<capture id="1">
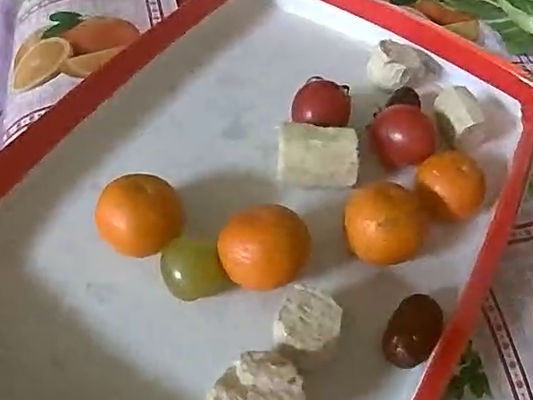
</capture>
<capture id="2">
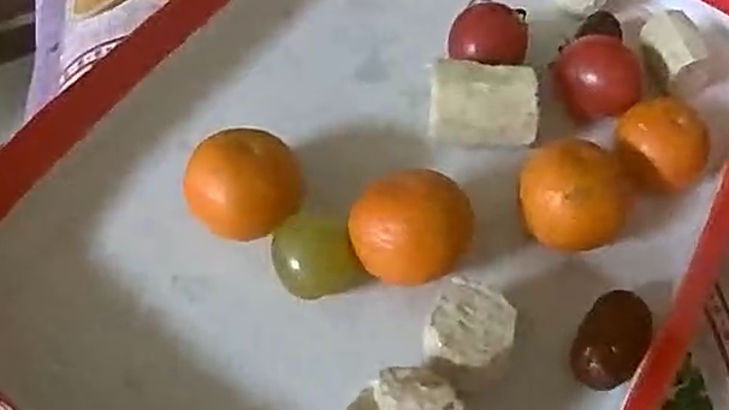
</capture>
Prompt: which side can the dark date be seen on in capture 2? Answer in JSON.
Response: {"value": "right"}

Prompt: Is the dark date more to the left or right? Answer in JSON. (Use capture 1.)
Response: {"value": "right"}

